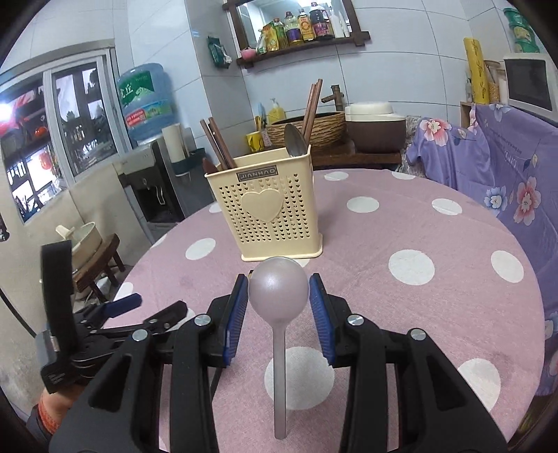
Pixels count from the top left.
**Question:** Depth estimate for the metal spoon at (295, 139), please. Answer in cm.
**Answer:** Approximately 27.3 cm

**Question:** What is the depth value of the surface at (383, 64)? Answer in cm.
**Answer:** Approximately 80.0 cm

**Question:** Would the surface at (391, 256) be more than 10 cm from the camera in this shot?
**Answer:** Yes

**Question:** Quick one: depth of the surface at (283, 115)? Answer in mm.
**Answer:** Approximately 1141 mm

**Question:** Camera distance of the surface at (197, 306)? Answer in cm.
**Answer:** Approximately 28.3 cm

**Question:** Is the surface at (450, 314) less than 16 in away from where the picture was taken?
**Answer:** Yes

